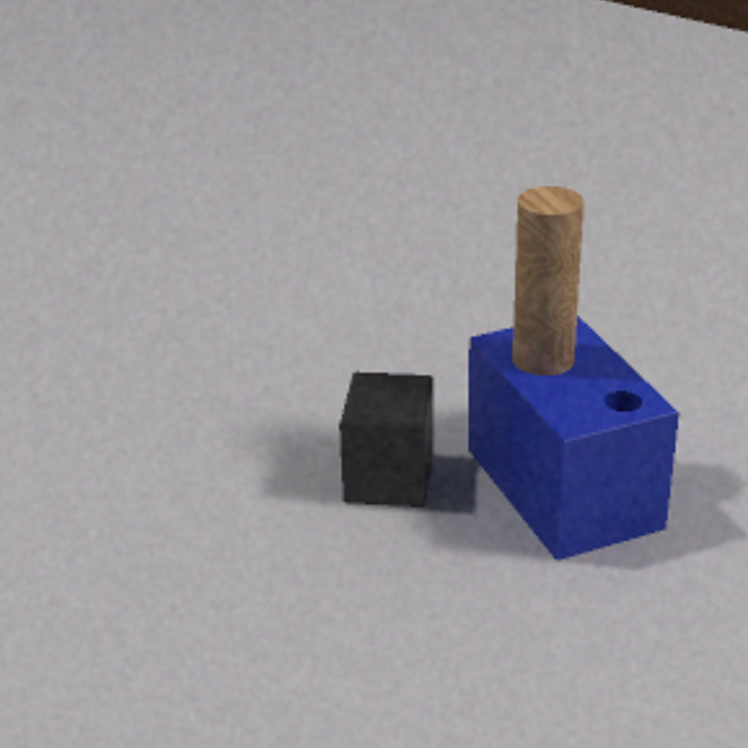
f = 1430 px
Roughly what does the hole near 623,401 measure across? 1.2 cm
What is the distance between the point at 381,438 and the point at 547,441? 5.7 cm
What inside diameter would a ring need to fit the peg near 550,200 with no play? 2.0 cm
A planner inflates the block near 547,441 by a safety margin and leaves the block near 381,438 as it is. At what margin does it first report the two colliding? 1.3 cm
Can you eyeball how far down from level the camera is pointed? 32 degrees
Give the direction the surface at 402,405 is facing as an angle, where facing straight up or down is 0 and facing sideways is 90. 0 degrees
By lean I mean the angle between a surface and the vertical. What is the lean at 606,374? 90 degrees
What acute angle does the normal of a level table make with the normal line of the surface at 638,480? 90 degrees
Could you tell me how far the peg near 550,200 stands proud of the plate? 5.7 cm
